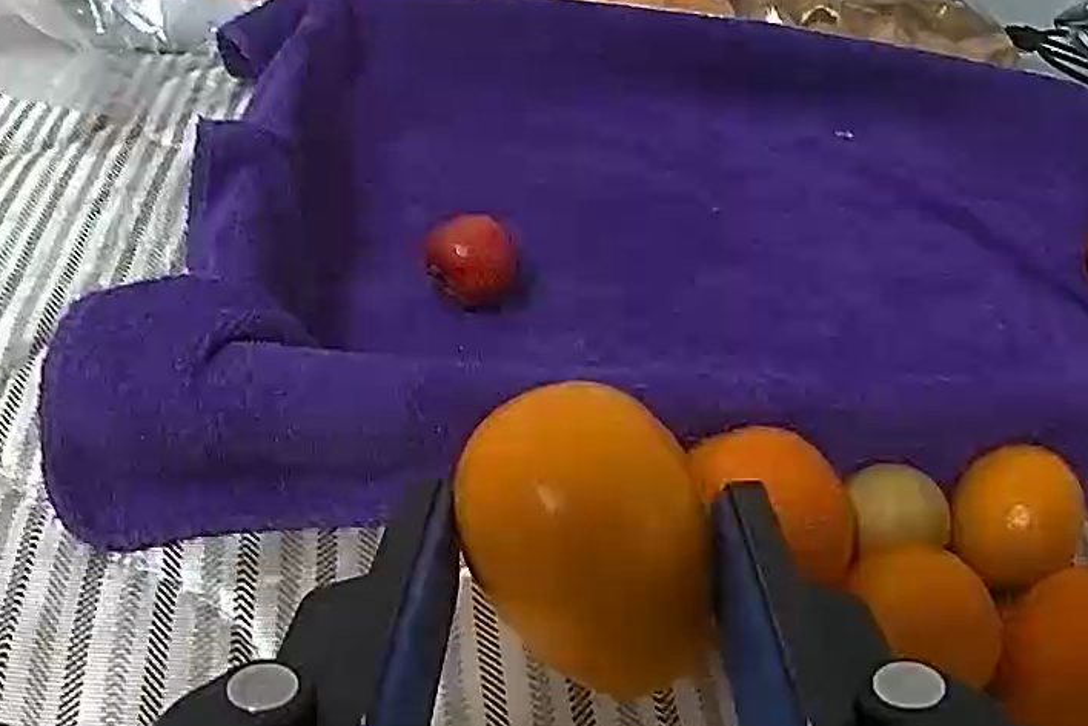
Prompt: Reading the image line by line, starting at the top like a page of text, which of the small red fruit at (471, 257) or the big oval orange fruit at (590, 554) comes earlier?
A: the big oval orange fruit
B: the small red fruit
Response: B

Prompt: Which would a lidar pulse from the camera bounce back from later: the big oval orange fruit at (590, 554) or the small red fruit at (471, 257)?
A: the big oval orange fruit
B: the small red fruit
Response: B

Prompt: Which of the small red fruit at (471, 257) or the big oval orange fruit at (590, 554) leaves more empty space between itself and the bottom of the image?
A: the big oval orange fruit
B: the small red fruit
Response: B

